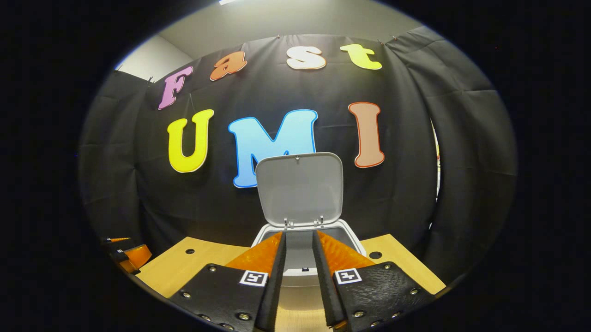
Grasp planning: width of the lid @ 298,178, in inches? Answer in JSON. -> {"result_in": 7.4}
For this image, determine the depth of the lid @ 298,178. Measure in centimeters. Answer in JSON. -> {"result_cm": 31.3}
